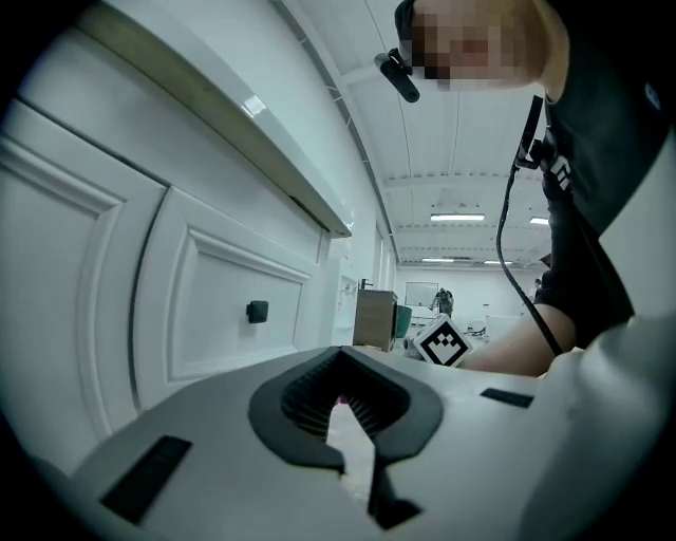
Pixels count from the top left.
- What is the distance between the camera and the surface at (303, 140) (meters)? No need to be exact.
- Close to 1.0 m.
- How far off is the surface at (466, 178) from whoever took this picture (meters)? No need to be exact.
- Maybe 2.2 m.
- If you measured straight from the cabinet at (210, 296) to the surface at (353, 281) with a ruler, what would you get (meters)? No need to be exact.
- The distance is about 0.9 m.
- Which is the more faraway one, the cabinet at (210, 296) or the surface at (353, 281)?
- The surface at (353, 281) lies farther out.
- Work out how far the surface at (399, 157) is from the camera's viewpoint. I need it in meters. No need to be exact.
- Roughly 2.3 m from the viewpoint.
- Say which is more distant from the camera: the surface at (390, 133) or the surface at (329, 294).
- The surface at (390, 133) is further.
